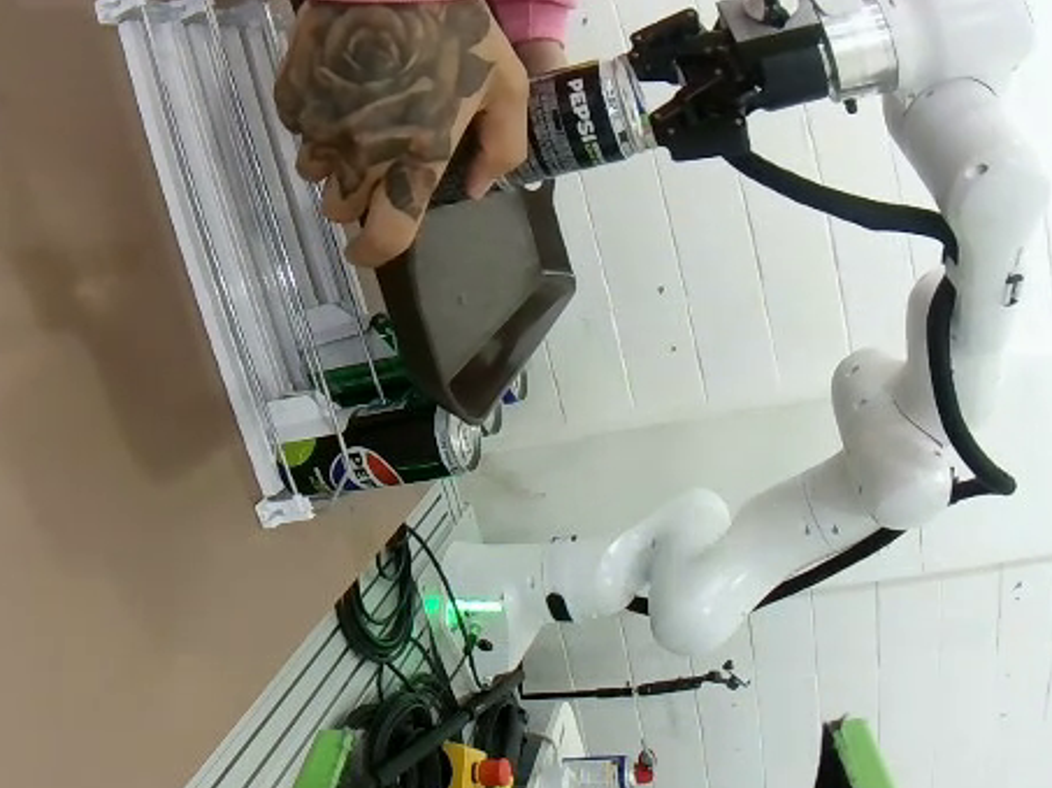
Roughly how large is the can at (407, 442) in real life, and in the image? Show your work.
Physical span: about 13.6 cm
Edge pixels: (285, 463), (480, 431)
Apparent span = sqrt((480 - 285)^2 + (463 - 431)^2) = 198 px
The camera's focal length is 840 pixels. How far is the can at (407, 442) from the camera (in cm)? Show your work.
Distance from the camera = focal length * physical span / apparent span = 840 * 13.6 / 198 = 57.7 cm
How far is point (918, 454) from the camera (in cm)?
74.3
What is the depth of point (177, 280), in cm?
51.2
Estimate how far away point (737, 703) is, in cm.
231.3
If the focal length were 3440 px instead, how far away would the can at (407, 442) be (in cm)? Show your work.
Distance from the camera = focal length * physical span / apparent span = 3440 * 13.6 / 198 = 236.3 cm
